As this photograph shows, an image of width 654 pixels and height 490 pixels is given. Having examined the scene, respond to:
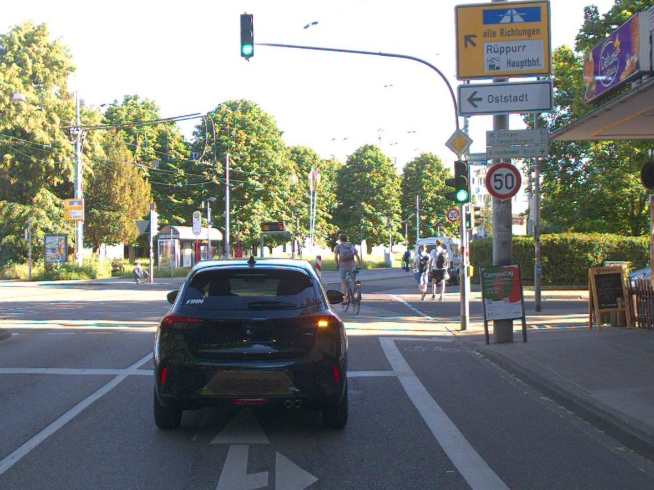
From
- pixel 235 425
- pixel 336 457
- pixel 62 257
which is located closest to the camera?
pixel 336 457

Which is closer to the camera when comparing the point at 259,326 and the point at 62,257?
the point at 259,326

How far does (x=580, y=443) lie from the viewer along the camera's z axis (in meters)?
7.16

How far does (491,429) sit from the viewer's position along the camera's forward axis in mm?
7822

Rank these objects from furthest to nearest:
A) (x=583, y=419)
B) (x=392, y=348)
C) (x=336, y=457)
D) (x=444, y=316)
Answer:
(x=444, y=316) > (x=392, y=348) > (x=583, y=419) > (x=336, y=457)

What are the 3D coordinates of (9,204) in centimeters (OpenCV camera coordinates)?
(-1993, -244, 5552)

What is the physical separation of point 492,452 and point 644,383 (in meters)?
3.30

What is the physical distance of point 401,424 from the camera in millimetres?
8043

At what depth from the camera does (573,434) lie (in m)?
7.59

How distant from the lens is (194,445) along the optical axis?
23.6ft

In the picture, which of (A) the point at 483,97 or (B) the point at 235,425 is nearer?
(B) the point at 235,425

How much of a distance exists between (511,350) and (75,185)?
4963 cm

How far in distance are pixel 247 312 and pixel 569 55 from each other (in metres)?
20.3

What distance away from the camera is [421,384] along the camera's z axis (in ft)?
34.3

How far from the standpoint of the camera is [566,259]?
1355 inches

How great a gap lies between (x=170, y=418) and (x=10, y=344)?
8416mm

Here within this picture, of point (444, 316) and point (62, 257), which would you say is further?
point (62, 257)

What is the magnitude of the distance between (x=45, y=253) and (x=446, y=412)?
52196 millimetres

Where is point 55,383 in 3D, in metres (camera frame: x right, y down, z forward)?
(-3.19, 1.55, 10.38)

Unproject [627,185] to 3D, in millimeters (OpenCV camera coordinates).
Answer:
(11524, -2182, 34933)

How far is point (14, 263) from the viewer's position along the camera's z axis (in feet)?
185

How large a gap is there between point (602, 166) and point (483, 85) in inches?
890

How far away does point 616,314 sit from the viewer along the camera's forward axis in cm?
1738
